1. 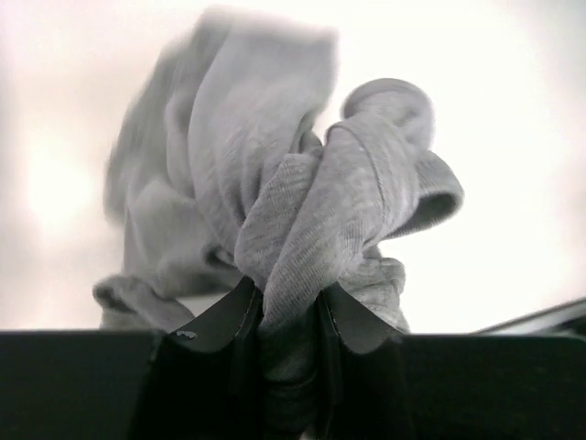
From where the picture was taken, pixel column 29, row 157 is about 280 mm away.
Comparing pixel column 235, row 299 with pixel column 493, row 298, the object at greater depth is pixel column 493, row 298.
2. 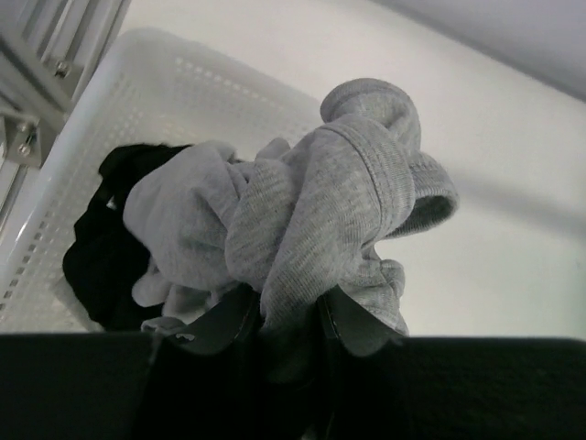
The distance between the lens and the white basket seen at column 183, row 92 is 399 mm.
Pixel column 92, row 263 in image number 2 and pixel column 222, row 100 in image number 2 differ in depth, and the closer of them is pixel column 92, row 263 in image number 2.
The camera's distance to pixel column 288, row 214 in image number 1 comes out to 121 mm.
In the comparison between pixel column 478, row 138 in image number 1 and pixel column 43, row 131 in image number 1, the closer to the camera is pixel column 43, row 131 in image number 1.
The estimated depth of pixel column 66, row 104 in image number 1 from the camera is 286 mm.
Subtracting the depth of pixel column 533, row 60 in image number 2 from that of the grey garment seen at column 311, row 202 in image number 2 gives -473 mm.
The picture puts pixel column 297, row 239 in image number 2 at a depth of 113 mm.
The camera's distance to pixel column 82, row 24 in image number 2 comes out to 407 mm.
